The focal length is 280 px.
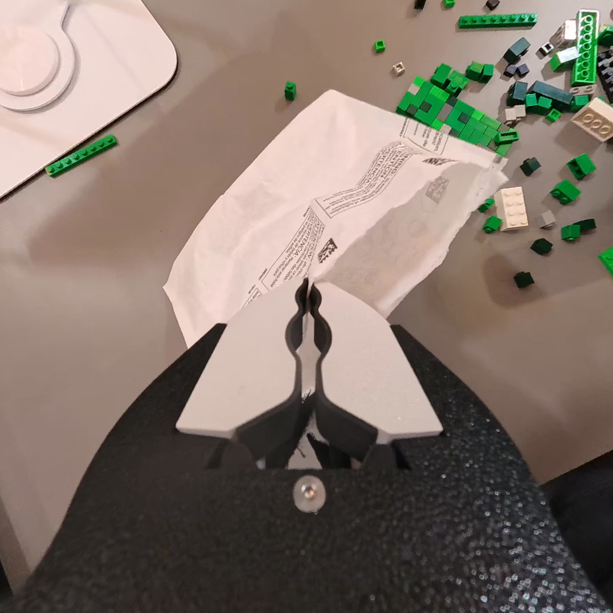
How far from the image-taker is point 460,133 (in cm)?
22.7

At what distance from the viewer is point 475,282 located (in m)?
0.228

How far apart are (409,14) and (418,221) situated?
251mm

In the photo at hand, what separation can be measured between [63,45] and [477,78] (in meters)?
0.358

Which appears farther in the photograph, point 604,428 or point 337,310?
point 604,428

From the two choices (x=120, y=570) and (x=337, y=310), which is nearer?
(x=120, y=570)

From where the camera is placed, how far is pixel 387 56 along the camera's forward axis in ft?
0.779

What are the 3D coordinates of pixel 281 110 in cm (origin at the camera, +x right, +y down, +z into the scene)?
(-2.2, -17.2, 23.8)

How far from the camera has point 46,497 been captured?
0.228 m

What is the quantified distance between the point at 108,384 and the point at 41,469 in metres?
0.085

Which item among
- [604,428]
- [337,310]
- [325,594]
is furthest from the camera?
[604,428]

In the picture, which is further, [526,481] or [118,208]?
[118,208]

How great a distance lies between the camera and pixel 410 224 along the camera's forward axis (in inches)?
4.87

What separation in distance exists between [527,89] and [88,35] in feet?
1.262

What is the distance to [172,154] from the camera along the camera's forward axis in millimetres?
238

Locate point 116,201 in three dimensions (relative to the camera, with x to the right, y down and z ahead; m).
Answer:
(-0.164, -0.091, 0.237)

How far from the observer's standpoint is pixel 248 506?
4.9cm

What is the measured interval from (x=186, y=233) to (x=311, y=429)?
0.193 m

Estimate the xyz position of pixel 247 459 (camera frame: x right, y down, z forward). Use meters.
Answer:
(-0.012, 0.031, 0.058)

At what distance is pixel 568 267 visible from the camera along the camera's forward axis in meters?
0.226

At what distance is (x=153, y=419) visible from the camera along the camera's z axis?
0.217 ft

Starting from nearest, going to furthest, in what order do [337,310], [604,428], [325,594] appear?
[325,594] < [337,310] < [604,428]

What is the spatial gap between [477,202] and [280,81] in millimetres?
213
